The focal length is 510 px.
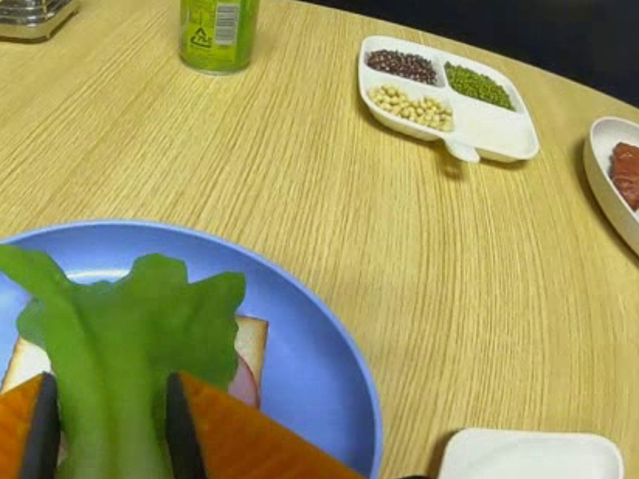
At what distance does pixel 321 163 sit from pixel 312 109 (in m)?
0.07

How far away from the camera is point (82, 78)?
0.34 metres

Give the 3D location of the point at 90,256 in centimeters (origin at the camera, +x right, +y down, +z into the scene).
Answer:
(-9.8, 1.0, 20.5)

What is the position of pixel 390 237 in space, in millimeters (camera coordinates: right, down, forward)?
(41, 0, 292)

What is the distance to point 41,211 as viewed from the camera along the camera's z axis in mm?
241

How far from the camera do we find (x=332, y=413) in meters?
0.19

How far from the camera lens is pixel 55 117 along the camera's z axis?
0.30 metres

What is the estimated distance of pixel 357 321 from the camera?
24.8cm

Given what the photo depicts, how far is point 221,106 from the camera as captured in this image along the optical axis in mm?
349

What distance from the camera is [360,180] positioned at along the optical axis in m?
0.32

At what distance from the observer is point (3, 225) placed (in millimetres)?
226

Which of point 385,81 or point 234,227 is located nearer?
point 234,227

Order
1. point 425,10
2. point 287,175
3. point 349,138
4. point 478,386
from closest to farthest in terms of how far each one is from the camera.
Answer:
point 478,386, point 287,175, point 349,138, point 425,10

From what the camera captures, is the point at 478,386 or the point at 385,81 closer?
the point at 478,386

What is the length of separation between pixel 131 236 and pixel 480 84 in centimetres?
35.5

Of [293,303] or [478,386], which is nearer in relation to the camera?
[293,303]

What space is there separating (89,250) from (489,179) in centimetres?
27.5

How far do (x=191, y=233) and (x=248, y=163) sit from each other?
11.3 centimetres

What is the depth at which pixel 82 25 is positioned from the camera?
0.40 metres

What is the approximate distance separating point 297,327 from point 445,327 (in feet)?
0.30

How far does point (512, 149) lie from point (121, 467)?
0.35 metres

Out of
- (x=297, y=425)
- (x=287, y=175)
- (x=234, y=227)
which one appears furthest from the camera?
(x=287, y=175)

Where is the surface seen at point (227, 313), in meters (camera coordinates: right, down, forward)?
(-0.033, 0.032, 0.185)
